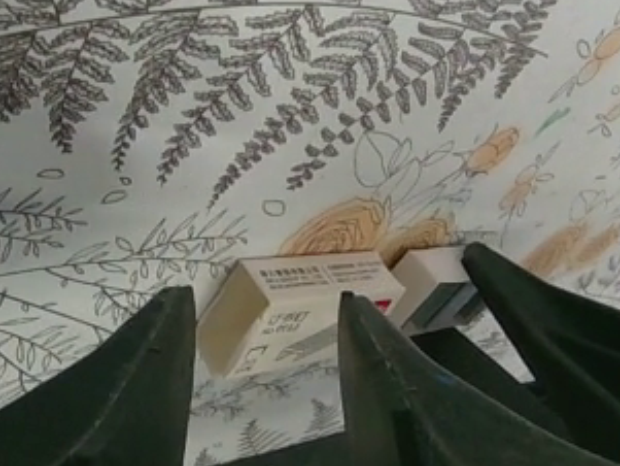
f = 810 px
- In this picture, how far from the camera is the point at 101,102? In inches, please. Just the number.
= 5.4
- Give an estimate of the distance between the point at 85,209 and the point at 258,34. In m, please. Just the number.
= 0.047
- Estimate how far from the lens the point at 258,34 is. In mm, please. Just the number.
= 147
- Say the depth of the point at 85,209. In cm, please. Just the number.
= 15.5
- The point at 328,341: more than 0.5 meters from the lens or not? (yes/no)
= no
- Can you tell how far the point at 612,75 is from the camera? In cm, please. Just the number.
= 24.4
